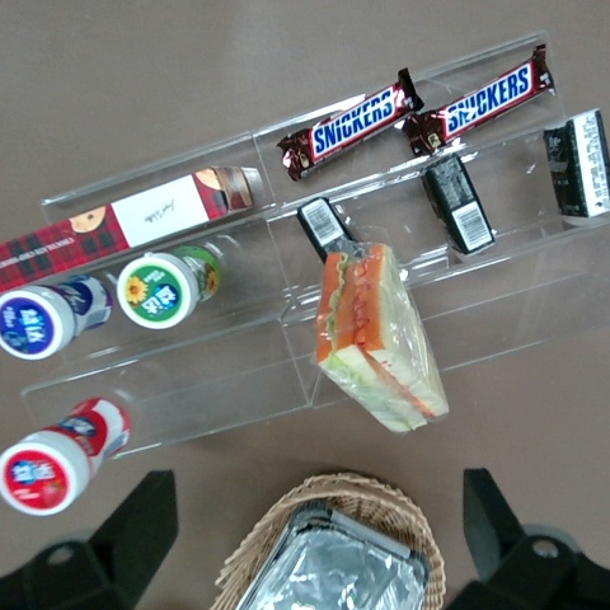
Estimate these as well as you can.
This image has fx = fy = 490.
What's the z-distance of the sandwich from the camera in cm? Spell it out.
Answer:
Twenty-seven centimetres.
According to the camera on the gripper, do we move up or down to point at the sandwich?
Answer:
Up.
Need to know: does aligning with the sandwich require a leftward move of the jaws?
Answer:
No.
